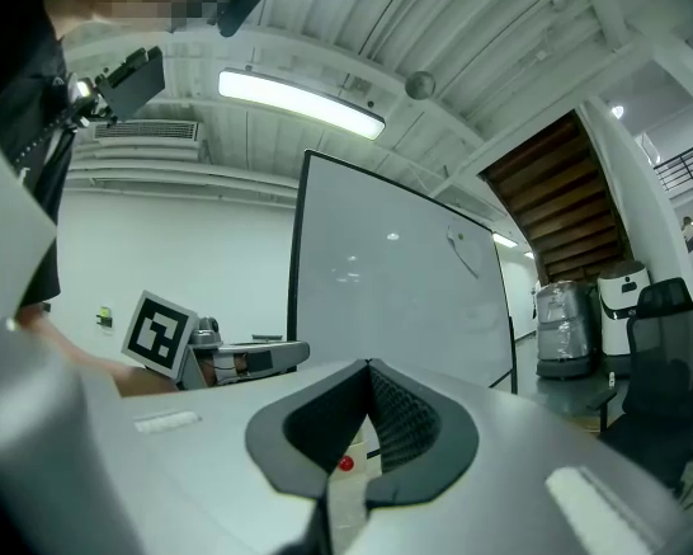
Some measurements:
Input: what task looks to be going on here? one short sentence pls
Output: Someone seems to be working with marker-tagged gripper hardware indoors, but the exact task isn't clear.
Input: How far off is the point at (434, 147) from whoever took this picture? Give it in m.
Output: 1.61
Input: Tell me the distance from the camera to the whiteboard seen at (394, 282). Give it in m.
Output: 0.58
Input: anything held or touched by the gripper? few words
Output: Nothing clearly held
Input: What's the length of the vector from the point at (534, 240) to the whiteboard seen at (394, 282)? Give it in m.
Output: 2.69
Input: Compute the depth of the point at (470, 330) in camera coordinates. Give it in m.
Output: 0.72
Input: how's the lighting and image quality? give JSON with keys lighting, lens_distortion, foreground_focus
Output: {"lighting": "bright indoor ceiling lights", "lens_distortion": "strong fisheye", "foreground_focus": "a bit soft near the edges"}
